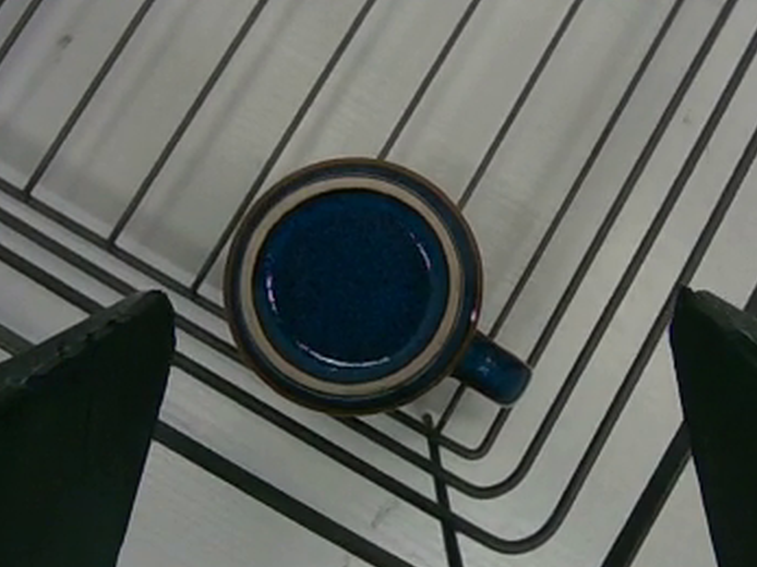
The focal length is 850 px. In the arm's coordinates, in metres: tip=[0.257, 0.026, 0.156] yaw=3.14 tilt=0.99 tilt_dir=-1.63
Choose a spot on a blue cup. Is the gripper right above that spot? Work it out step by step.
Blue cup: at (352, 271)
Spot straight below the gripper: (404, 355)
Error right in the picture ≈ -0.012 m
Error up in the picture ≈ 0.019 m
Picture right, in the arm's axes = (cos(yaw), sin(yaw)) = (cos(3.14), sin(3.14)) = (-1.000, 0.002)
Picture up, in the arm's axes = (-sin(yaw), cos(yaw)) = (-0.002, -1.000)
Move = error right × picture right + error up × picture up = -0.012 × (-1.000, 0.002) + 0.019 × (-0.002, -1.000) = (0.012, -0.019) m
New position = tip + move = (0.257, 0.026) + (0.012, -0.019) = (0.269, 0.007) m
Length of the move = √(0.012² + (-0.019)²) = 0.022 m
Lined up (within 0.02 m)? 0.022 ≥ 0.02, so no
